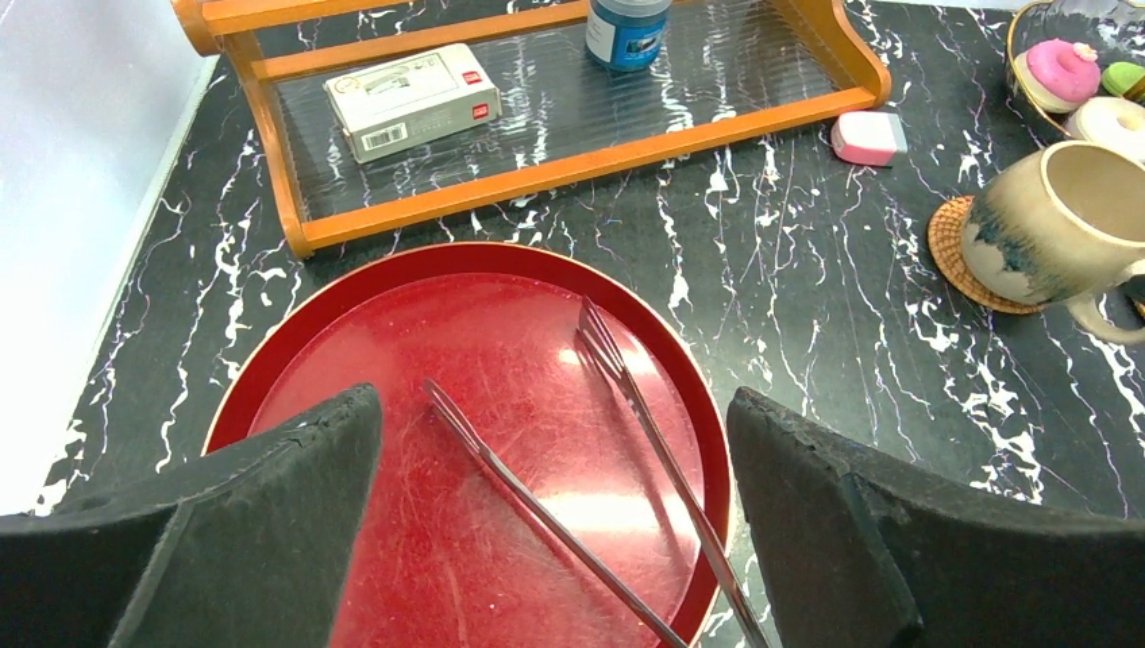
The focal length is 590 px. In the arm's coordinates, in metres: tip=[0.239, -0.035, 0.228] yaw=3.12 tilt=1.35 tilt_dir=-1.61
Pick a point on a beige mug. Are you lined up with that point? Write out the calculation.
Beige mug: at (1055, 219)
Spot straight below the gripper: (530, 525)
Error right in the image ≈ 0.314 m
Error up in the image ≈ 0.167 m
Image right, in the arm's axes = (cos(yaw), sin(yaw)) = (cos(3.12), sin(3.12)) = (-1.000, 0.022)
Image up, in the arm's axes = (-sin(yaw), cos(yaw)) = (-0.022, -1.000)
Move = error right * image right + error up * image up = 0.314 * (-1.000, 0.022) + 0.167 * (-0.022, -1.000) = (-0.318, -0.160) m
Target = tip + move = (0.239, -0.035) + (-0.318, -0.160) = (-0.079, -0.195) m
Length of the move = sqrt((-0.318)^2 + (-0.160)^2) = 0.356 m
Lined up (within 0.02 m)? 0.356 >= 0.02, so no
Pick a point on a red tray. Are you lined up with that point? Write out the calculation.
Red tray: at (451, 313)
Spot straight below the gripper: (530, 525)
Error right in the image ≈ -0.056 m
Error up in the image ≈ 0.137 m
Image right, in the arm's axes = (cos(yaw), sin(yaw)) = (cos(3.12), sin(3.12)) = (-1.000, 0.022)
Image up, in the arm's axes = (-sin(yaw), cos(yaw)) = (-0.022, -1.000)
Move = error right * image right + error up * image up = -0.056 * (-1.000, 0.022) + 0.137 * (-0.022, -1.000) = (0.053, -0.138) m
Target = tip + move = (0.239, -0.035) + (0.053, -0.138) = (0.292, -0.173) m
Length of the move = sqrt(0.053^2 + (-0.138)^2) = 0.148 m
Lined up (within 0.02 m)? 0.148 >= 0.02, so no
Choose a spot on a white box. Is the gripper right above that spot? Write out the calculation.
White box: at (411, 100)
Spot straight below the gripper: (530, 525)
Error right in the image ≈ -0.092 m
Error up in the image ≈ 0.280 m
Image right, in the arm's axes = (cos(yaw), sin(yaw)) = (cos(3.12), sin(3.12)) = (-1.000, 0.022)
Image up, in the arm's axes = (-sin(yaw), cos(yaw)) = (-0.022, -1.000)
Move = error right * image right + error up * image up = -0.092 * (-1.000, 0.022) + 0.280 * (-0.022, -1.000) = (0.086, -0.282) m
Target = tip + move = (0.239, -0.035) + (0.086, -0.282) = (0.325, -0.317) m
Length of the move = sqrt(0.086^2 + (-0.282)^2) = 0.295 m
Lined up (within 0.02 m)? 0.295 >= 0.02, so no
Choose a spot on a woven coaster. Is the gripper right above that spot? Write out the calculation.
Woven coaster: at (944, 230)
Spot straight below the gripper: (530, 525)
Error right in the image ≈ 0.319 m
Error up in the image ≈ 0.222 m
Image right, in the arm's axes = (cos(yaw), sin(yaw)) = (cos(3.12), sin(3.12)) = (-1.000, 0.022)
Image up, in the arm's axes = (-sin(yaw), cos(yaw)) = (-0.022, -1.000)
Move = error right * image right + error up * image up = 0.319 * (-1.000, 0.022) + 0.222 * (-0.022, -1.000) = (-0.324, -0.215) m
Target = tip + move = (0.239, -0.035) + (-0.324, -0.215) = (-0.085, -0.250) m
Length of the move = sqrt((-0.324)^2 + (-0.215)^2) = 0.389 m
Lined up (within 0.02 m)? 0.389 >= 0.02, so no
